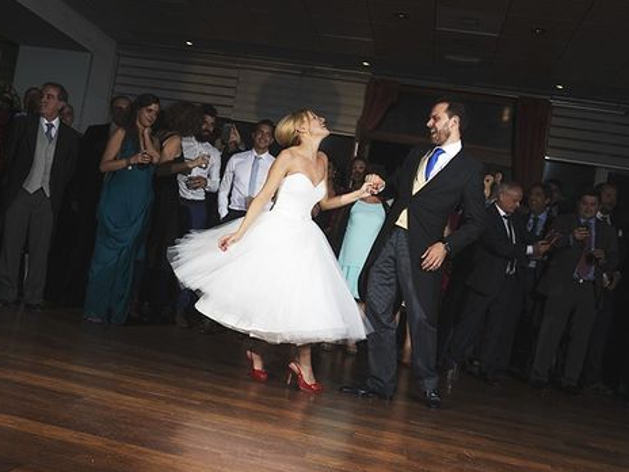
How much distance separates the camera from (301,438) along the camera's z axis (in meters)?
2.81

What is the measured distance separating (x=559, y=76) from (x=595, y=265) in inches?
142

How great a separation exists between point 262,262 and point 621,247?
4.65 m

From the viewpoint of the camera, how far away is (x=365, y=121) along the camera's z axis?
10552 millimetres

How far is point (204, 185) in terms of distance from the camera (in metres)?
5.91

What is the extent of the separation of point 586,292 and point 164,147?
339cm

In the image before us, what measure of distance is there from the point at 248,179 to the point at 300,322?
8.36ft

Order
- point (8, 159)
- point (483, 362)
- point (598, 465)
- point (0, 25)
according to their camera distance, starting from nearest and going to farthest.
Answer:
point (598, 465) → point (8, 159) → point (483, 362) → point (0, 25)

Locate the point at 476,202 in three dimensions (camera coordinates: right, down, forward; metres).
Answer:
(0.78, -0.16, 4.07)

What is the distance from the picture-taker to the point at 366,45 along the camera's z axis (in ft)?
30.7

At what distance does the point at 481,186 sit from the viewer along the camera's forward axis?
401 centimetres

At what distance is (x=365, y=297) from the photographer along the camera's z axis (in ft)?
13.6

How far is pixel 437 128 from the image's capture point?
4.06 meters

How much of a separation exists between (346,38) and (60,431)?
7.48 m

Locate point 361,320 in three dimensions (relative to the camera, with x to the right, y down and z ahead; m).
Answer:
(0.22, 0.40, 3.90)

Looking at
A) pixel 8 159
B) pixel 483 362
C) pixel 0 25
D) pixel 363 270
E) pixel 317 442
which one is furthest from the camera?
pixel 0 25

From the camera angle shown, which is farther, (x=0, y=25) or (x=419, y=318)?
(x=0, y=25)

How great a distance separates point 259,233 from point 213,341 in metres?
1.77

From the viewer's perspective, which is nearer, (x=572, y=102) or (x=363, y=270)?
(x=363, y=270)

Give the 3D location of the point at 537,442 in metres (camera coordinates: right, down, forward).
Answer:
(0.99, 0.92, 3.75)

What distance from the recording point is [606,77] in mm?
9278

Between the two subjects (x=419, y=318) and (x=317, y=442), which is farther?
(x=419, y=318)

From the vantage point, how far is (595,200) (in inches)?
259
